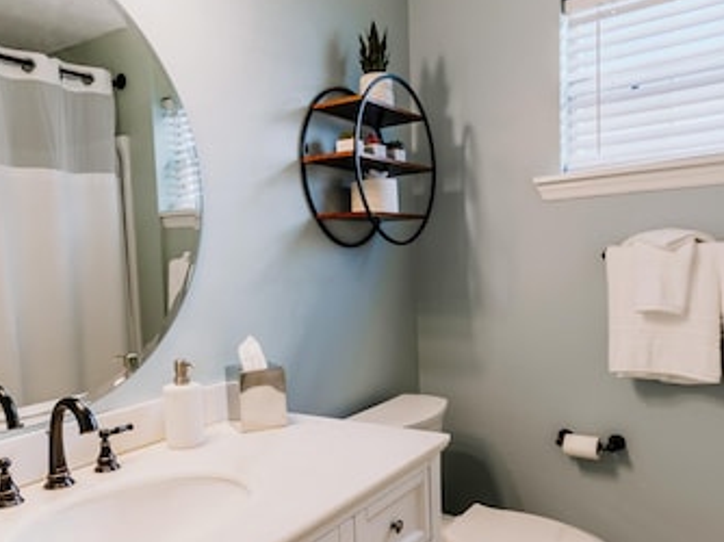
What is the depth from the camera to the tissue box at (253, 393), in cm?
145.9
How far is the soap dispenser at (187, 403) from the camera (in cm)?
131.7
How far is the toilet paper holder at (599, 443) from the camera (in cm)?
197.8
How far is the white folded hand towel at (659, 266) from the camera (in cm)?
176.9
